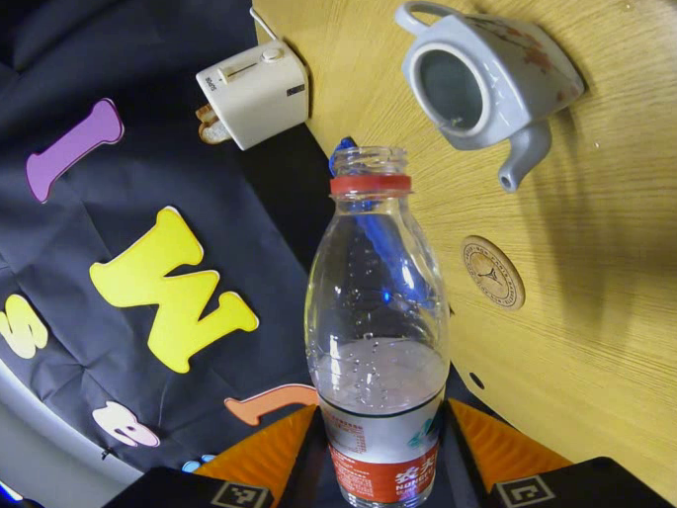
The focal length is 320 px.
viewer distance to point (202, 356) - 590 mm
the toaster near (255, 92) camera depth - 346 mm
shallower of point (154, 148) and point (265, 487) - Point (265, 487)
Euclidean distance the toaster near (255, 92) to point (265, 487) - 426 mm
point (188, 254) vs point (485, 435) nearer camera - Point (485, 435)
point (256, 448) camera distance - 92 mm
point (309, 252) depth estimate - 572 mm
